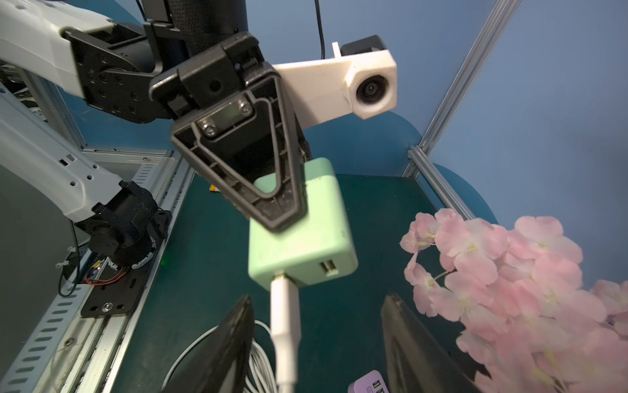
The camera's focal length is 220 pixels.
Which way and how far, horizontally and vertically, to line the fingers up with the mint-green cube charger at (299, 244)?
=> 0.011 m to the left, 0.031 m up
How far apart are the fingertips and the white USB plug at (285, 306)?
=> 0.024 m
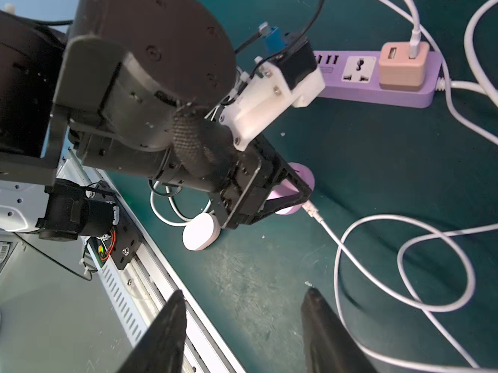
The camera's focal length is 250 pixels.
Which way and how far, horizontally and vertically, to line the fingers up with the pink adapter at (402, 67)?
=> 0.162 m to the right, 0.056 m up
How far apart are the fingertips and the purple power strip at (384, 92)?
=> 0.296 m
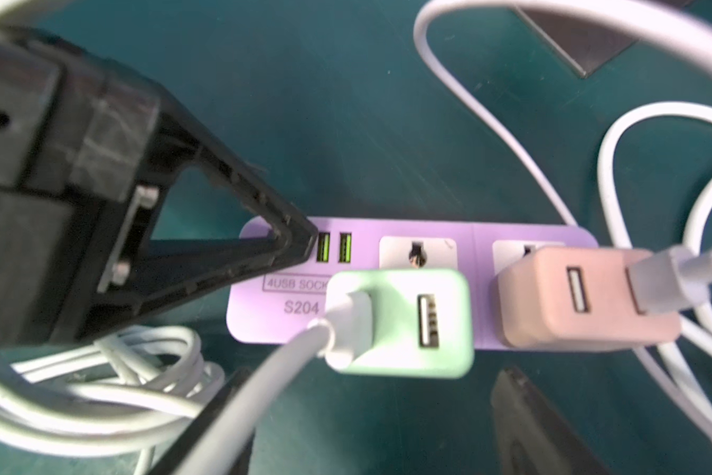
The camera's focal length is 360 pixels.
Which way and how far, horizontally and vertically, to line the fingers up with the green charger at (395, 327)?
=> 0.003 m to the right, 0.003 m up
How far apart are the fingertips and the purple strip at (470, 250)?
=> 0.079 m
